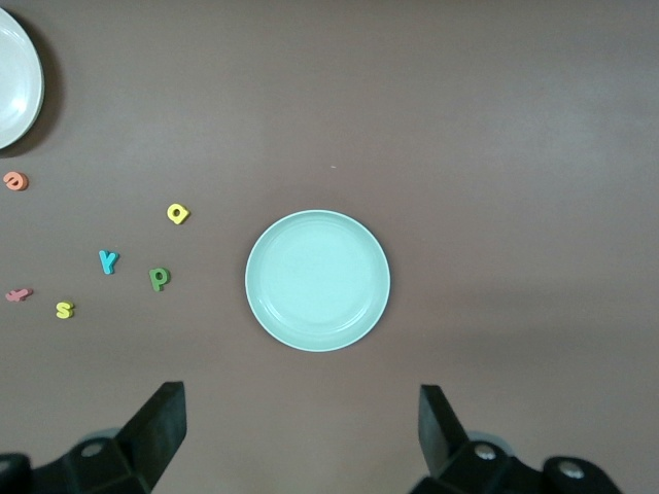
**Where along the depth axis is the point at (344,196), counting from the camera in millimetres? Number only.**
555

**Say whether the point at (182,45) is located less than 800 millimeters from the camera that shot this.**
Yes.

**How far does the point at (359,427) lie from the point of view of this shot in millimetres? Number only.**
600

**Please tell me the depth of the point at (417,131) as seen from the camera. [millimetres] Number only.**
541

